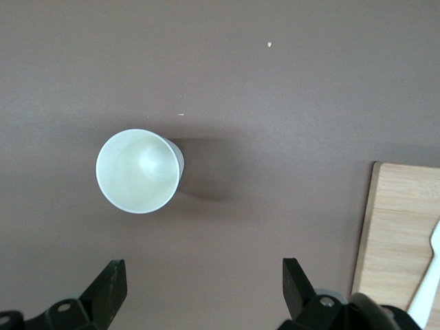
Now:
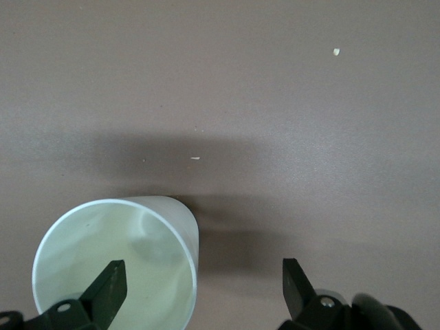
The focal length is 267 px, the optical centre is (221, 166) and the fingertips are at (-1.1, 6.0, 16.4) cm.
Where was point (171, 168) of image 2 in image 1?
[166, 121]
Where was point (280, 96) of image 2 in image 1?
[234, 74]
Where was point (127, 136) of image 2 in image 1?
[137, 101]
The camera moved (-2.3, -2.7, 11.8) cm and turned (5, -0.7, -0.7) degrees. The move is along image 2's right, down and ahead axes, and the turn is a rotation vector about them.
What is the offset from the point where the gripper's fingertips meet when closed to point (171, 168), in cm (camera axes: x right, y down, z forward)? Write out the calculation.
Match in image 1: (166, 121)
Lens distortion: small
Corrected for the turn = (166, 121) rotated by (-5, 0.7, 0.7) degrees = (170, 144)
Shift in y = 144 - 168 = -24 px
Pixels from centre = 144 - 166 = -22 px
Depth = (focal length × move down - pixels from centre × move ahead) / shift = (267 × (-2.7) - (-22) × 11.8) / (-24) = (-720.9 - (-259.6)) / (-24) = -461.3 / (-24) = 19.2 cm
Right of the camera = (x - centre x) × depth / focal length = (171 - 221) × 19.2 / 267 = -3.6 cm
Down from the camera = (y - centre y) × depth / focal length = (168 - 166) × 19.2 / 267 = 0.1 cm
Offset = (right, down, depth) - fingertips = (-3.6, 0.1, 19.2) - (-1.1, 6.0, 16.4) = (-2.5, -5.9, 2.8) cm
Would closing now pinch that exact spot? no
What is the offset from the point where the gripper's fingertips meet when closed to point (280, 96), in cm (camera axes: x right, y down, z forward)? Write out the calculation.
Match in image 1: (234, 74)
Lens distortion: small
Corrected for the turn = (234, 74) rotated by (-5, 0.7, 0.7) degrees = (238, 99)
Shift in x = 238 - 280 = -42 px
Pixels from centre = 238 - 221 = 17 px
Depth = (focal length × move right - pixels from centre × move ahead) / shift = (267 × (-2.3) - 17 × 11.8) / (-42) = (-614.1 - 200.6) / (-42) = -814.7 / (-42) = 19.4 cm
Right of the camera = (x - centre x) × depth / focal length = (280 - 221) × 19.4 / 267 = 4.3 cm
Down from the camera = (y - centre y) × depth / focal length = (96 - 166) × 19.4 / 267 = -5.1 cm
Offset = (right, down, depth) - fingertips = (4.3, -5.1, 19.4) - (-1.1, 6.0, 16.4) = (5.4, -11.1, 3.0) cm
Would closing now pinch that exact spot? no
